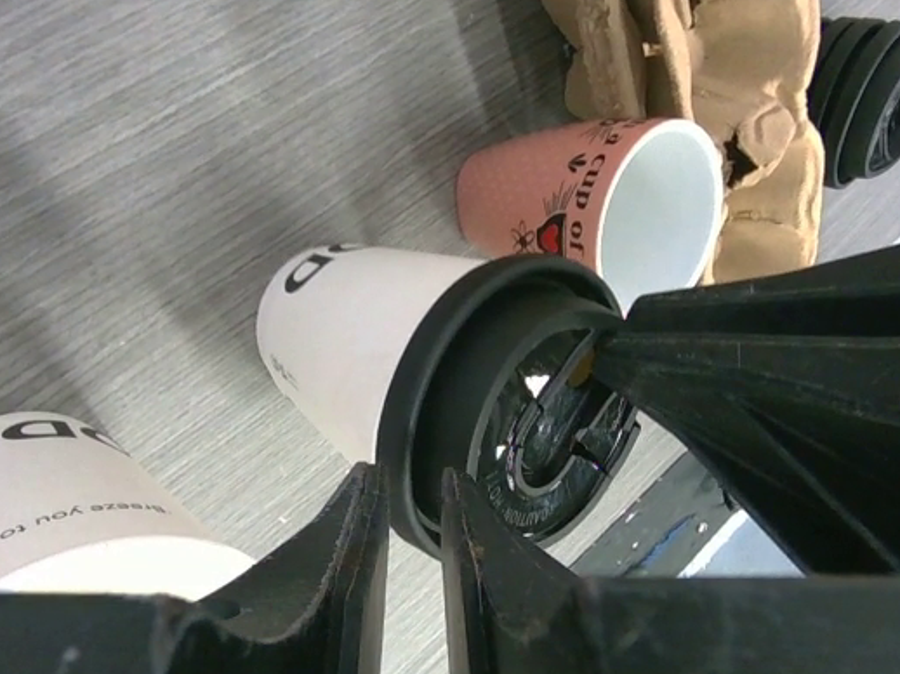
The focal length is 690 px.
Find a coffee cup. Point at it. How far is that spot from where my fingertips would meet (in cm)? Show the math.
Where the fingertips would meet: pixel (412, 478), depth ≈ 14.9 cm
Coffee cup: pixel (652, 178), depth ≈ 25.3 cm
Ahead = object depth - fingertip depth = 25.3 - 14.9 = 10.4 cm
Right of the fingertips ≈ 8.7 cm
Down from the fingertips ≈ -9.9 cm
Total distance = √(ahead² + right² + down²) = √(10.4² + 8.7² + (-9.9)²) = 16.8 cm
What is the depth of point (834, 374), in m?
0.128
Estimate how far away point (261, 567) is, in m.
0.088
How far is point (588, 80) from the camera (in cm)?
28.1
